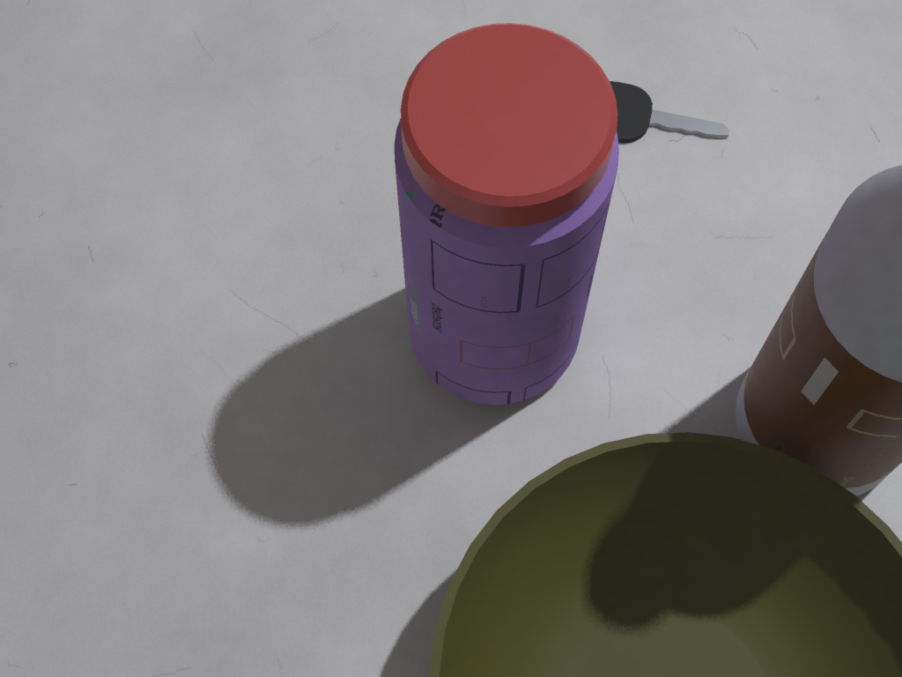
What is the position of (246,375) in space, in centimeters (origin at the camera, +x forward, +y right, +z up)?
(46.5, -7.5, -1.4)

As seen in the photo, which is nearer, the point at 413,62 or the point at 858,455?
the point at 858,455

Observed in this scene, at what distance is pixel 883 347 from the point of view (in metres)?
0.335

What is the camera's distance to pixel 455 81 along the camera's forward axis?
341 millimetres

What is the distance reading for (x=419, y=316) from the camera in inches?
16.47

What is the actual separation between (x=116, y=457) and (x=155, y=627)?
6.3 centimetres

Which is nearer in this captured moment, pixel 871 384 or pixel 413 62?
pixel 871 384

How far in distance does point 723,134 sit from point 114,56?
25.0 centimetres

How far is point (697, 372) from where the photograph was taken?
0.465 metres

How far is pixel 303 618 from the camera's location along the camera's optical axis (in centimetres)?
43.0

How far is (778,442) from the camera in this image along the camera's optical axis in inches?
16.63

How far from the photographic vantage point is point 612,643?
1.384 ft

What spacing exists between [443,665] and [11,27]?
32.7cm

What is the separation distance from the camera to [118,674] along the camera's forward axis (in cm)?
42.2

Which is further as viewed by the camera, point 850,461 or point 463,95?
point 850,461

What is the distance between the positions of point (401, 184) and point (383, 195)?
5.69 inches

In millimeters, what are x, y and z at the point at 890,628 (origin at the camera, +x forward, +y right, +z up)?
(399, 138, -91)

